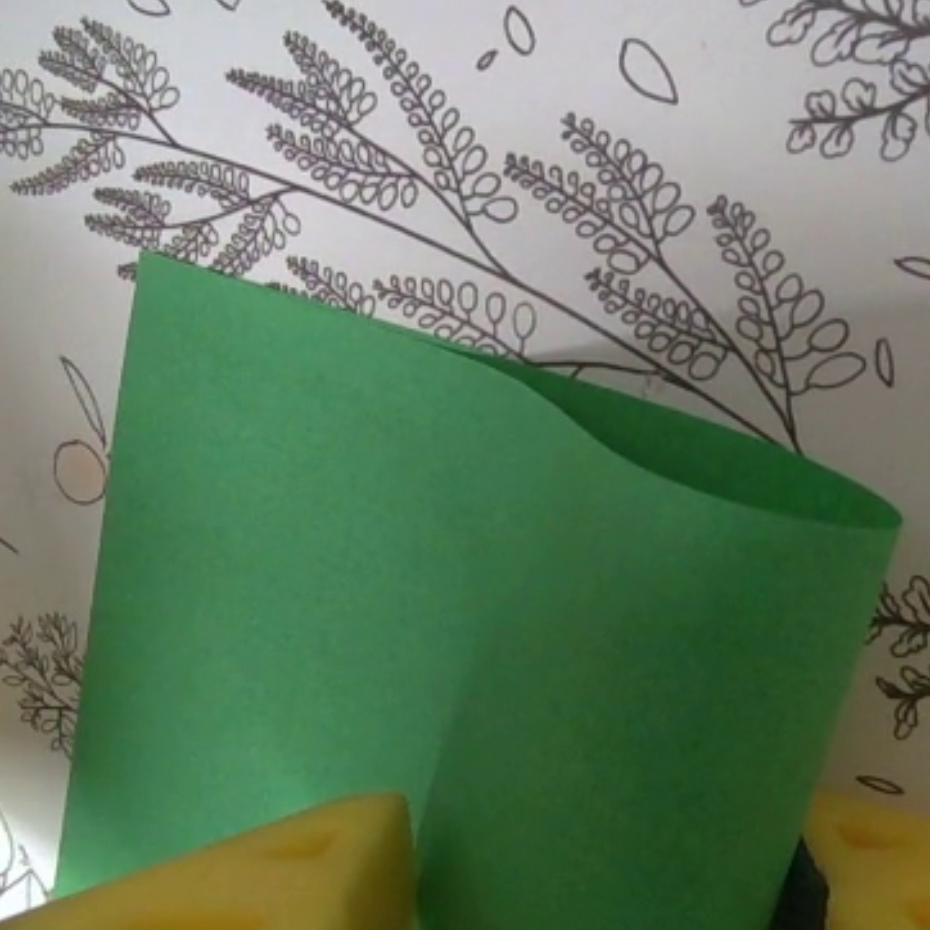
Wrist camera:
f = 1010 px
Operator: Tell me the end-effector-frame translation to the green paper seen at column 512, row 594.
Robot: 0.7 centimeters left, 2.3 centimeters up, 0.5 centimeters forward.
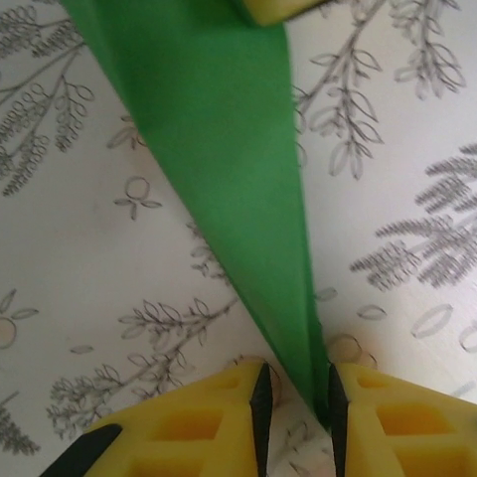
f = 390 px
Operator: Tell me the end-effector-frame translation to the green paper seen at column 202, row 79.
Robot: 2.3 centimeters left, 6.6 centimeters up, 2.8 centimeters forward.
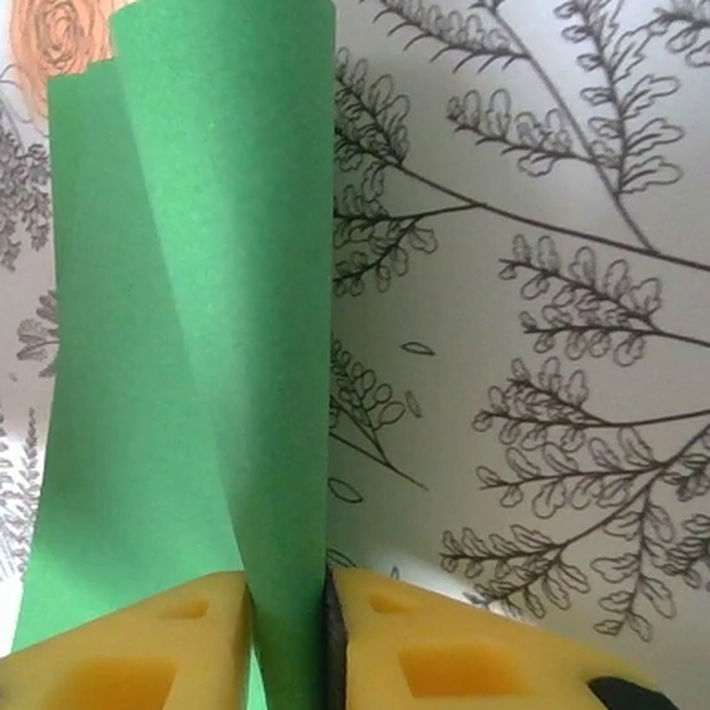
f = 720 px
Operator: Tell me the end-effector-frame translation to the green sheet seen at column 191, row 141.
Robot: 1.1 centimeters left, 5.8 centimeters up, 0.8 centimeters forward.
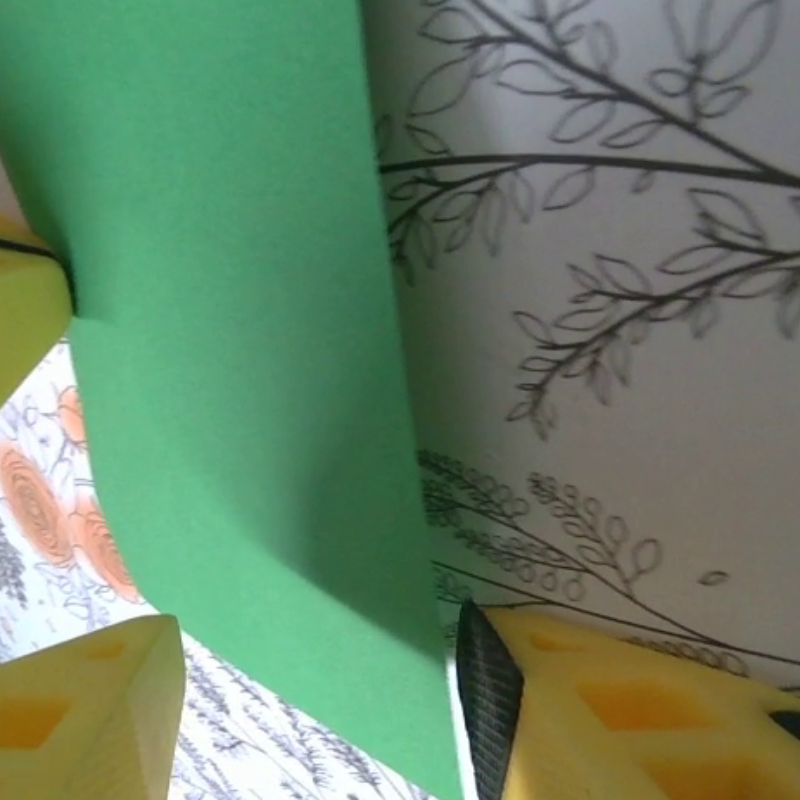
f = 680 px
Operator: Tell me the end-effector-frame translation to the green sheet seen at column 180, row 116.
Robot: 2.0 centimeters left, 6.6 centimeters up, 3.3 centimeters forward.
